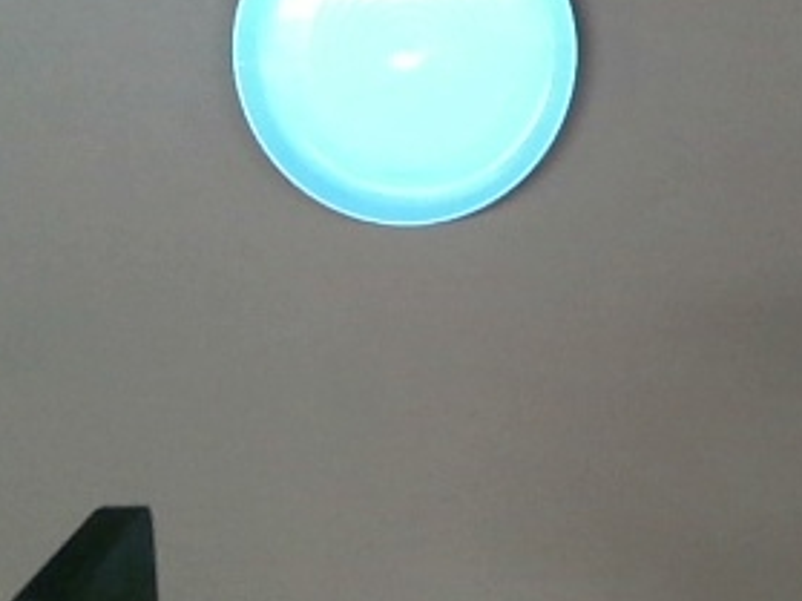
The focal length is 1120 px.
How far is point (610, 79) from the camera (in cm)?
60.7
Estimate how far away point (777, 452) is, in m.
0.620
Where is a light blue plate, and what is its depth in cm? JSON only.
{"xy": [406, 18], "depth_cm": 60.5}
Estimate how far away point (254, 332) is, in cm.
63.3
